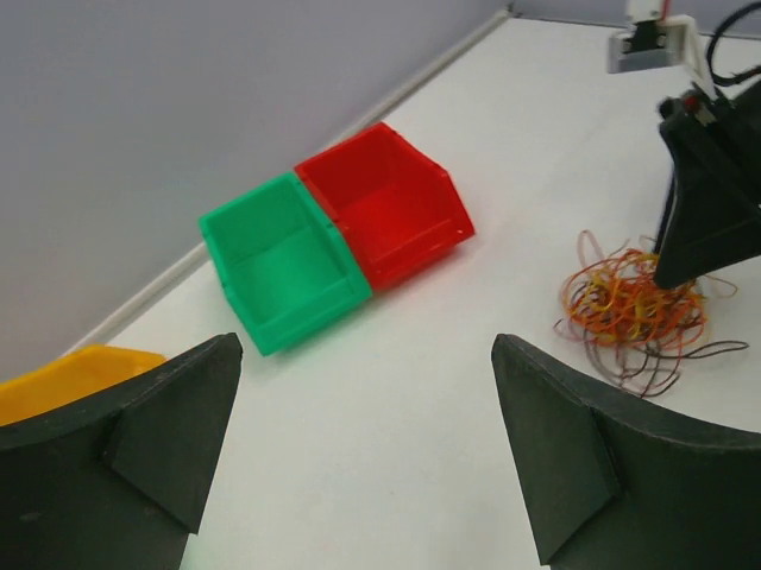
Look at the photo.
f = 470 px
Prompt: In the image, going from the yellow bin near 93,368 to the glossy plastic red bin near 395,207, is the direction up or down?
Response: up

Prompt: Looking at this photo, which direction (right or left) should the gripper shift to avoid the glossy plastic red bin near 395,207?
Response: left

Prompt: Which way must the yellow bin near 93,368 move to reach the glossy plastic red bin near 395,207, left or right?
Response: right

